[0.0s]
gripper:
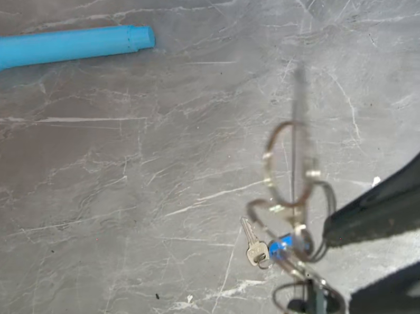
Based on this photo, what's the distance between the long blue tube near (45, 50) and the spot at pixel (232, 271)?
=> 0.331 meters
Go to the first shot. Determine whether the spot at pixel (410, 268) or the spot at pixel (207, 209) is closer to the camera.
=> The spot at pixel (410, 268)
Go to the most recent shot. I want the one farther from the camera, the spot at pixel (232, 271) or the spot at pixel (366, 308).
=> The spot at pixel (232, 271)
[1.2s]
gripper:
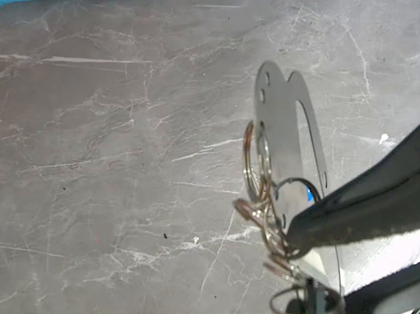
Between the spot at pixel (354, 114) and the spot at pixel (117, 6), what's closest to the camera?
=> The spot at pixel (354, 114)
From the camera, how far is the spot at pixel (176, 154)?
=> 0.456 meters
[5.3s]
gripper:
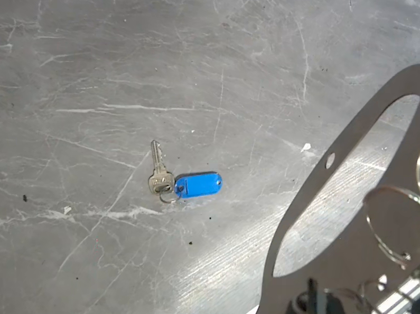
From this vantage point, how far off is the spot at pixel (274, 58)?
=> 0.389 meters
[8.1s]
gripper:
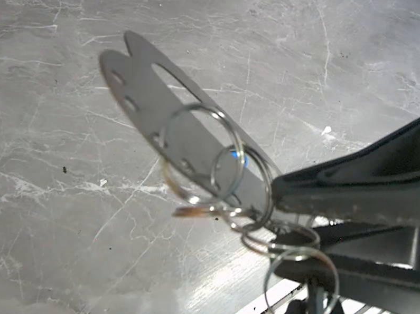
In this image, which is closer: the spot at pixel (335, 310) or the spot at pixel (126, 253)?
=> The spot at pixel (335, 310)
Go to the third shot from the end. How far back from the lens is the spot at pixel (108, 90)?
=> 0.477 meters
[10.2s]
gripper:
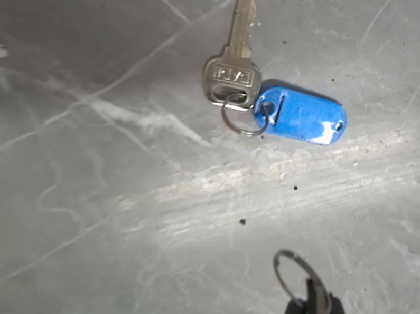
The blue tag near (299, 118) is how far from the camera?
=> 0.167 meters
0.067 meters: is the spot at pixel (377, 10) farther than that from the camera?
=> Yes
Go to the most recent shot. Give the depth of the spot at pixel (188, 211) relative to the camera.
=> 0.189 meters
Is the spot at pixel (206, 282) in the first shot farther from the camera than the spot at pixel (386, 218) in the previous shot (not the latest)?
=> Yes
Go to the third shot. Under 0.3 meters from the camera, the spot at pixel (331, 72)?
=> No
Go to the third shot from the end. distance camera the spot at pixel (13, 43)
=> 0.388 meters
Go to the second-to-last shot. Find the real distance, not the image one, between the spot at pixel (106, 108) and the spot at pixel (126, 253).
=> 0.144 meters
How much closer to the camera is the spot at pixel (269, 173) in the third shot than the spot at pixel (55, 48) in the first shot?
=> 0.077 meters
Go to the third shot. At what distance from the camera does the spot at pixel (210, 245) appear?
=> 0.420 meters
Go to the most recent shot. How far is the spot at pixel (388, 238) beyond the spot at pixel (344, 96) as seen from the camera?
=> 0.032 meters
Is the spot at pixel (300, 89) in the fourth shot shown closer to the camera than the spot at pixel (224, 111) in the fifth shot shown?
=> No
